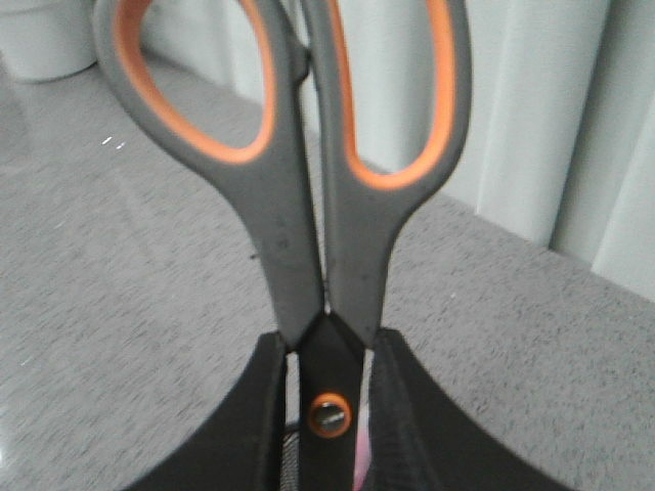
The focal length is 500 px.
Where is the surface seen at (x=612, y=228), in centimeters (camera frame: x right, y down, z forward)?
(22.6, -0.5, 40.7)

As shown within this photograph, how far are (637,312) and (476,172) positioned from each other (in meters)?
0.178

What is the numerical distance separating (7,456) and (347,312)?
0.333 metres

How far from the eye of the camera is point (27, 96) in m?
0.760

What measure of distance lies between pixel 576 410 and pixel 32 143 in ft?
2.220

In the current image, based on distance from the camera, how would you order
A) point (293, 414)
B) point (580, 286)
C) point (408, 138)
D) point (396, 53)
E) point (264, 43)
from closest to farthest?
point (293, 414) < point (264, 43) < point (580, 286) < point (396, 53) < point (408, 138)

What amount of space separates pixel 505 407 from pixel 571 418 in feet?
0.137

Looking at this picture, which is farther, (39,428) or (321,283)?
(39,428)

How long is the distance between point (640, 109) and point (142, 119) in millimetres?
367

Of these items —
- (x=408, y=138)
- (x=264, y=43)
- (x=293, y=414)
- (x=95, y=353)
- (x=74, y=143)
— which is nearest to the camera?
(x=293, y=414)

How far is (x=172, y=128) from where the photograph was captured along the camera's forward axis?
0.101 metres

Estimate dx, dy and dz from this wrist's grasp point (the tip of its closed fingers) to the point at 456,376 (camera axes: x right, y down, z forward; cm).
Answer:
(8.9, 7.0, 24.3)

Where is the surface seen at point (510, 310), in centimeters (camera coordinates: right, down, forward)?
(14.3, 6.1, 40.4)

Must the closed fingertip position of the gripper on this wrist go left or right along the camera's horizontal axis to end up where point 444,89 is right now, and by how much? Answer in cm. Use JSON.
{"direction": "right", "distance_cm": 2.4}

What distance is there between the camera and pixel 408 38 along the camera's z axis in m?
0.473

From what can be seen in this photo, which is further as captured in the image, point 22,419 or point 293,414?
point 22,419

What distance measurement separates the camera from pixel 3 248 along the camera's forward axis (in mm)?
494

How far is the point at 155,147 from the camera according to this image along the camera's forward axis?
62.9 centimetres

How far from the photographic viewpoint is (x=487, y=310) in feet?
1.328

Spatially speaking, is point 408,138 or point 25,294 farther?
point 408,138

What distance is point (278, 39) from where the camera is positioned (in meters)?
0.099

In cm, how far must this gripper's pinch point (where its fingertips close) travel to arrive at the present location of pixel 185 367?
29.1

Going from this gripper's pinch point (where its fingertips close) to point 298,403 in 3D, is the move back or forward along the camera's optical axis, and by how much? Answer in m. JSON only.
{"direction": "back", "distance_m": 0.035}

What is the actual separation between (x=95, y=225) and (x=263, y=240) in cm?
46.8

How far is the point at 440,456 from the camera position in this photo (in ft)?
0.218

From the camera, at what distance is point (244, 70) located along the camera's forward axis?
70.6 cm

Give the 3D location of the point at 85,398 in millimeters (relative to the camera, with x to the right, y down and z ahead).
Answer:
(-176, 117, 362)
